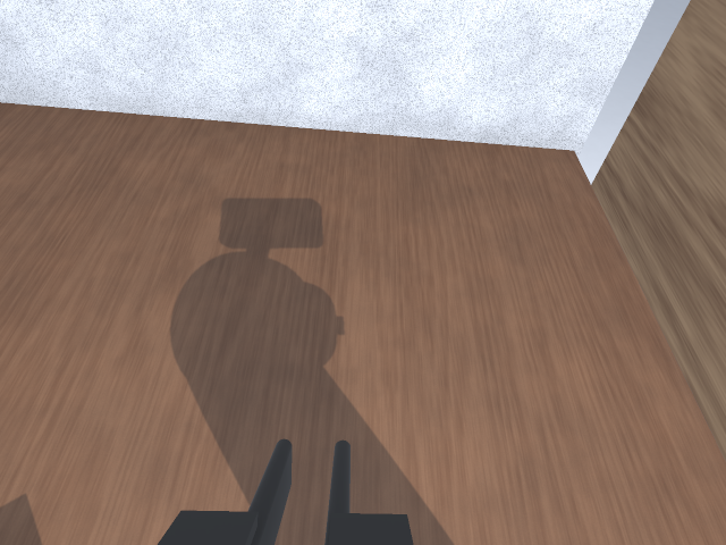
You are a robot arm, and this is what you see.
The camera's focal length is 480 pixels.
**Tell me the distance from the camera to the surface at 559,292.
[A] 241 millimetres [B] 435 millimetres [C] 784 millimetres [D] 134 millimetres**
[B]

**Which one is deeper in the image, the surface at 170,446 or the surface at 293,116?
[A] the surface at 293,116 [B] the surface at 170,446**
[A]

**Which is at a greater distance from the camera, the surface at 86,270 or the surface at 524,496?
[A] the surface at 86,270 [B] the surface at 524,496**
[A]

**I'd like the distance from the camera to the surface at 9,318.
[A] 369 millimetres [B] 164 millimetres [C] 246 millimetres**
[A]

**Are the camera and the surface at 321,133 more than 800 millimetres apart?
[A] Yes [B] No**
[B]

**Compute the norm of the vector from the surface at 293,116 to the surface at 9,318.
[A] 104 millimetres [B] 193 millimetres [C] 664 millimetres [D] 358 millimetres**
[D]

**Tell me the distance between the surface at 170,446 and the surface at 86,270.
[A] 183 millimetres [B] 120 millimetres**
[A]

